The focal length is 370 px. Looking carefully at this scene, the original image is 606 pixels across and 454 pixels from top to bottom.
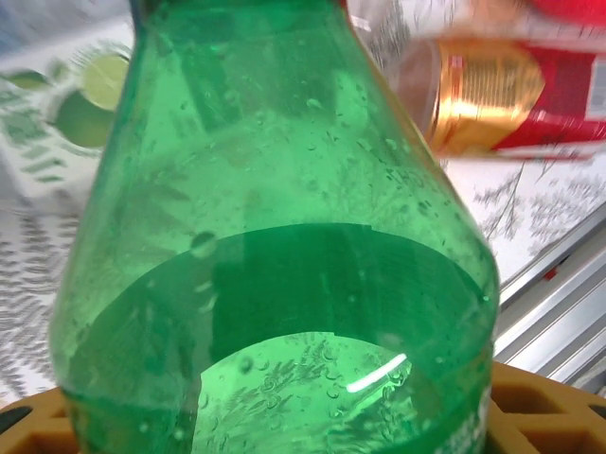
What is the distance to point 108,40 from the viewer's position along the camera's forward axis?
147 millimetres

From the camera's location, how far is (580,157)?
0.18 m

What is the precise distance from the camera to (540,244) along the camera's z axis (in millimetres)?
237

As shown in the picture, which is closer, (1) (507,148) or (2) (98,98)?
(2) (98,98)

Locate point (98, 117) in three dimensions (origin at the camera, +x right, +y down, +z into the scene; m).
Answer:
(-0.081, -0.044, 0.149)

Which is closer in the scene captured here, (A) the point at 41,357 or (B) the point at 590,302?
(A) the point at 41,357

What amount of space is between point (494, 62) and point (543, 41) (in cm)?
3.3

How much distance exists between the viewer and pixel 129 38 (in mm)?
148

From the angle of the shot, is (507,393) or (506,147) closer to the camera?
(507,393)

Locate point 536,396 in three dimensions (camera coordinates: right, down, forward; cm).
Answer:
(4.4, 3.1, 6.8)

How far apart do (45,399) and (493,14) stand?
268 mm

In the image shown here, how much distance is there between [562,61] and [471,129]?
48 mm

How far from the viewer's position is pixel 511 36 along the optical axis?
8.61 inches

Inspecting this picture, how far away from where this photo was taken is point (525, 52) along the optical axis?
16.2 centimetres

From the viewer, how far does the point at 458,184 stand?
0.22m

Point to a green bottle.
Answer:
(275, 236)

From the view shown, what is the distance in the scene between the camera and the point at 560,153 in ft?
0.58

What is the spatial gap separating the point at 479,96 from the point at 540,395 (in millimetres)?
131
